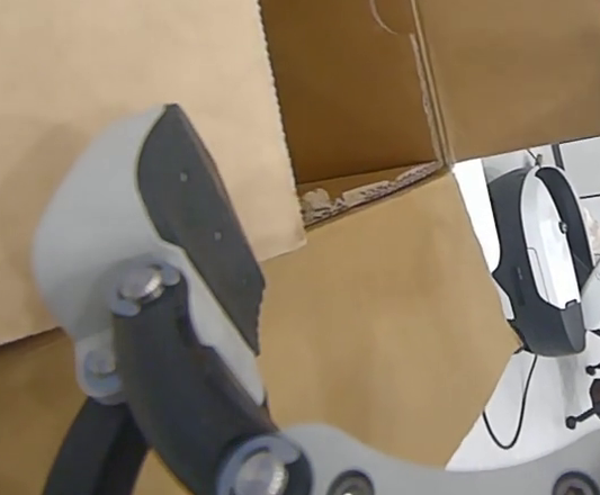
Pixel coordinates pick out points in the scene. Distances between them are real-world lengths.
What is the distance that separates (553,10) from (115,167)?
284mm

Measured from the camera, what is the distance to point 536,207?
1857 mm

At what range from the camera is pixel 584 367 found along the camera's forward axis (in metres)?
2.725

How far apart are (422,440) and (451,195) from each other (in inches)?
5.37

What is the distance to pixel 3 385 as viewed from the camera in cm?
15.6

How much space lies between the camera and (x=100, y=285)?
9.4 centimetres

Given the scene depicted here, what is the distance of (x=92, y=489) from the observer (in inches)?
3.52

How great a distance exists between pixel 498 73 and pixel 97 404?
28.9cm

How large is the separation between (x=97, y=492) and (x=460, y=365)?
23.4cm

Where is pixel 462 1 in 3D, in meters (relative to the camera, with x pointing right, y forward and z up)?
(0.096, 0.308, 0.152)

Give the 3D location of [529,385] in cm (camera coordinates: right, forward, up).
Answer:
(97.4, 233.3, -61.7)

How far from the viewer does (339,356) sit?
0.765 ft

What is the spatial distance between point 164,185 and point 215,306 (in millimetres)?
23

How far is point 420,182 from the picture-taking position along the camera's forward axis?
1.005ft

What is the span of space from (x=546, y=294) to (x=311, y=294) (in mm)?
1844

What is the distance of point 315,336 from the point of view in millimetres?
225

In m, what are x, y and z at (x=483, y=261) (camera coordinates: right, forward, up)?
(0.113, 0.335, -0.012)

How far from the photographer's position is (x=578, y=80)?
0.288 meters

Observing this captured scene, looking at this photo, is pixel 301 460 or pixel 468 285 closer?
pixel 301 460
